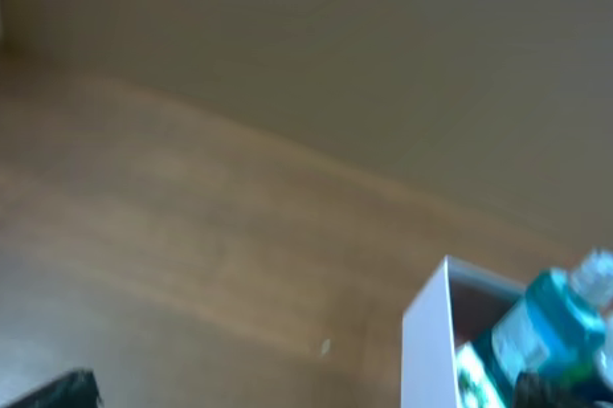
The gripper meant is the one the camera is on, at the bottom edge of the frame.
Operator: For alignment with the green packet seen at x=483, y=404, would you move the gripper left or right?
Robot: right
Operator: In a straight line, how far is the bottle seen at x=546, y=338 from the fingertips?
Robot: 0.337 m
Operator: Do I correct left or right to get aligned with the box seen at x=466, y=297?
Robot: right
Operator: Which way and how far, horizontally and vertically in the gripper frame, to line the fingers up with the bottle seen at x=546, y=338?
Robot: right by 0.202 m, down by 0.161 m
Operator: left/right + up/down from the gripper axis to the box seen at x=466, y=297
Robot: right by 0.161 m, down by 0.170 m
